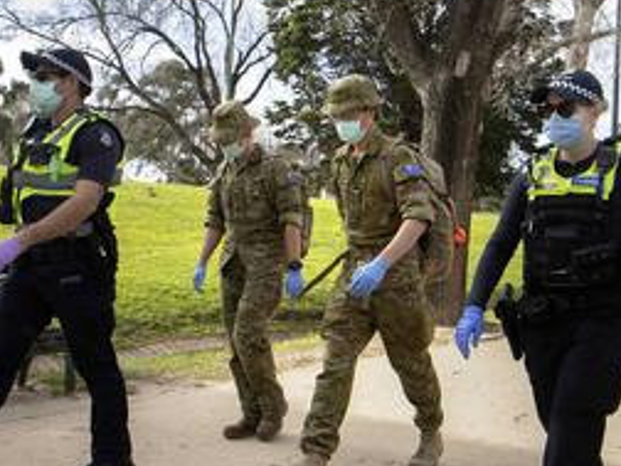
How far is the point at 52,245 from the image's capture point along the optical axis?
4321 millimetres

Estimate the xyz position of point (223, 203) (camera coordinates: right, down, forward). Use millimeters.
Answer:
(-518, -176, 5591)

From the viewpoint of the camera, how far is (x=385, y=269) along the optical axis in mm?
4373

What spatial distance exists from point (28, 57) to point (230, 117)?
129 centimetres

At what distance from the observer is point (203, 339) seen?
11750mm

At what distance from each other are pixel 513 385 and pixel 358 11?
28.8 feet

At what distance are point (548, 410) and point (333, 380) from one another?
1205 mm

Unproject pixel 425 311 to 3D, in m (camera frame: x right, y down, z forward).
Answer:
(0.60, 0.41, 4.68)

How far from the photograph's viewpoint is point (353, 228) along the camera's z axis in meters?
4.79

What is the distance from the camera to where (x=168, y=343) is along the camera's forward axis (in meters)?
11.4

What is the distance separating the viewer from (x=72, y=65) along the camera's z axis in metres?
4.52

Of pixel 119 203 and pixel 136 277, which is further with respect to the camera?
pixel 119 203

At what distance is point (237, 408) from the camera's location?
21.1 feet

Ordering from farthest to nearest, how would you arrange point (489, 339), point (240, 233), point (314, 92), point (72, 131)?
point (314, 92) → point (489, 339) → point (240, 233) → point (72, 131)

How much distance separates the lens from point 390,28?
10.4 m

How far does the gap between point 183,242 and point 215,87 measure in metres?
7.02

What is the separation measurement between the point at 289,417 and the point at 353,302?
1.93 meters

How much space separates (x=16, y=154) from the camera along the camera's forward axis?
4569mm

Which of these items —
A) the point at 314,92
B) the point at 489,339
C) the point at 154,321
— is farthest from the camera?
the point at 314,92

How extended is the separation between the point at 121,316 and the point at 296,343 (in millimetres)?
3125

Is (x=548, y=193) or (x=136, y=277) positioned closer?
(x=548, y=193)

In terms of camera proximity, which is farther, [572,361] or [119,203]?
[119,203]

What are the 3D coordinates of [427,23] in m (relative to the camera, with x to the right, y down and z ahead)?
(1.94, -3.44, 14.90)
